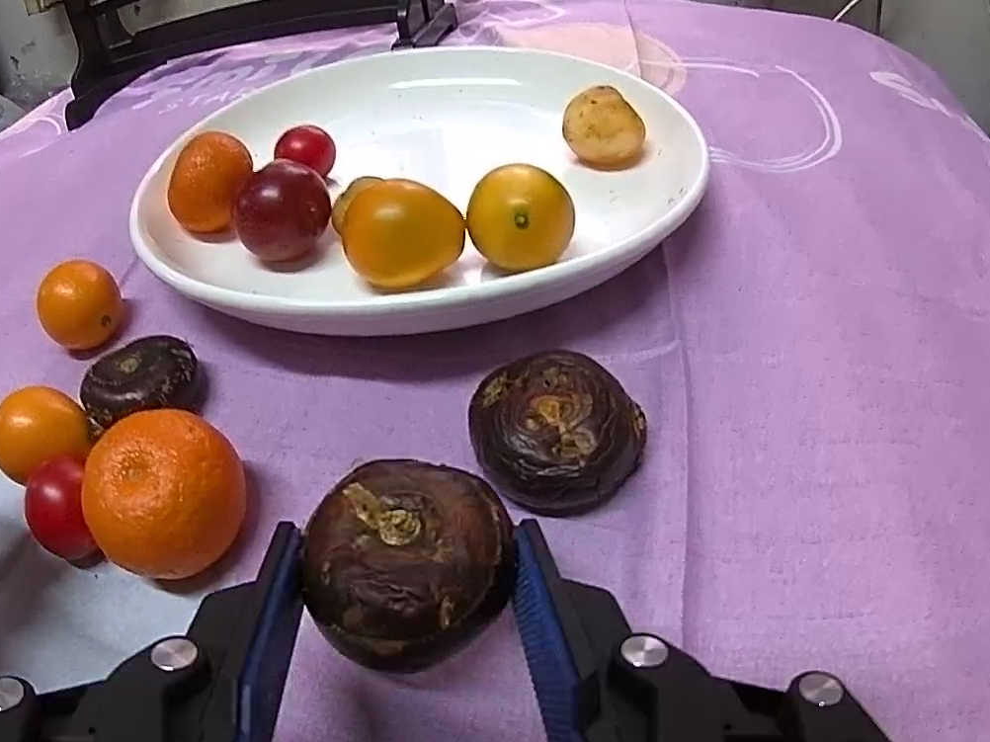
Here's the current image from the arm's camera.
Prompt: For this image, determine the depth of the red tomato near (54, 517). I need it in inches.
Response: 5.9 in

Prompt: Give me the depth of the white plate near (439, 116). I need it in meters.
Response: 0.318 m

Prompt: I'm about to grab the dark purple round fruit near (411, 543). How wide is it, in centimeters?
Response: 3.9 cm

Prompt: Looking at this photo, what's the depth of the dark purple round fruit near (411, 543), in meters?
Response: 0.105 m

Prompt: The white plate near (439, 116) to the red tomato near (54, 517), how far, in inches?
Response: 11.0 in

